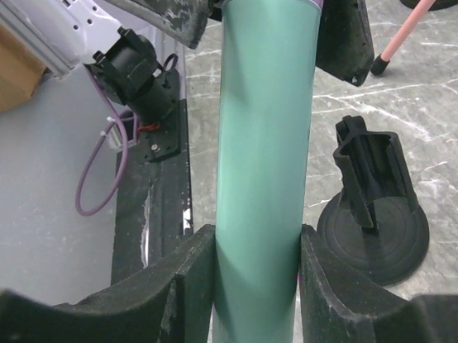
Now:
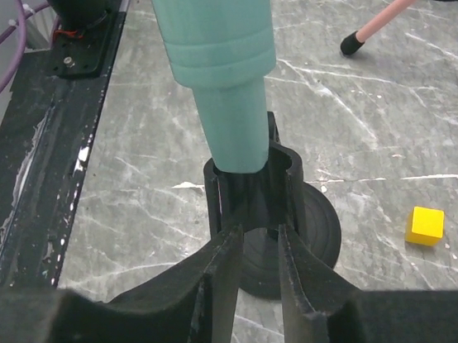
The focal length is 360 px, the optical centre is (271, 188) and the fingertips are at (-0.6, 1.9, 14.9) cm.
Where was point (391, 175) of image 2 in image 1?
[451, 157]
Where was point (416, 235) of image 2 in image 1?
out of view
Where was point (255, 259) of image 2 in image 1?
[359, 253]
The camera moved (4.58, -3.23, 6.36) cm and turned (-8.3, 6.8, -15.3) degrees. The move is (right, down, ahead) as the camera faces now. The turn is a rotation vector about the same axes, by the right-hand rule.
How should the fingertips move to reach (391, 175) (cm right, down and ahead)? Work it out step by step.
In image 1: (451, 157)
Lens distortion: small
With the camera's turn undone = (451, 157) rotated by (8.3, -6.8, 15.3) degrees = (411, 149)
Parallax in y = 149 - 175 = -26 px
Pixels from centre = 149 - 188 = -39 px
Depth = (focal length * move down - pixels from centre * move ahead) / parallax = (360 * (-3.23) - (-39) * 6.36) / (-26) = (-1162.8 - (-248.04)) / (-26) = -914.76 / (-26) = 35.2 cm
Right of the camera = (x - centre x) * depth / focal length = (391 - 271) * 35.2 / 360 = 11.7 cm
Down from the camera = (y - centre y) * depth / focal length = (175 - 188) * 35.2 / 360 = -1.3 cm
Offset = (right, down, depth) - fingertips = (11.7, -1.3, 35.2) - (-0.6, 1.9, 14.9) = (12.3, -3.2, 20.3) cm
Between the fingers? no
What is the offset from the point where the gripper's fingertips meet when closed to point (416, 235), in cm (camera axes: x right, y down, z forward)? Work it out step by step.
In image 1: out of view, so can't triangulate
Estimated depth ~ 30.5 cm
Right of the camera = (x - centre x) * depth / focal length = (416 - 271) * 30.5 / 360 = 12.3 cm
Down from the camera = (y - centre y) * depth / focal length = (235 - 188) * 30.5 / 360 = 4.0 cm
Offset = (right, down, depth) - fingertips = (12.3, 4.0, 30.5) - (-0.6, 1.9, 14.9) = (12.9, 2.1, 15.6) cm
Between the fingers? no
